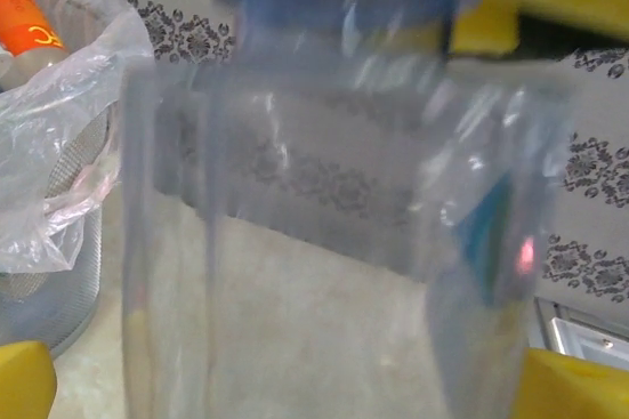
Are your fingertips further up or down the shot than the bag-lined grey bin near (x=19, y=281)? Down.
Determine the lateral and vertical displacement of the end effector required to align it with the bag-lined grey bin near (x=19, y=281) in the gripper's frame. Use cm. Left by 19.1 cm, down by 12.5 cm.
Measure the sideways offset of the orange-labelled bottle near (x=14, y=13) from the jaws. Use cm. Left by 20.1 cm.
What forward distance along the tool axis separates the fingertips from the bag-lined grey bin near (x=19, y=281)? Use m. 0.202 m.
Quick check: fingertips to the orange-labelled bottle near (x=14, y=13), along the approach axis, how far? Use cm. 29.6 cm.
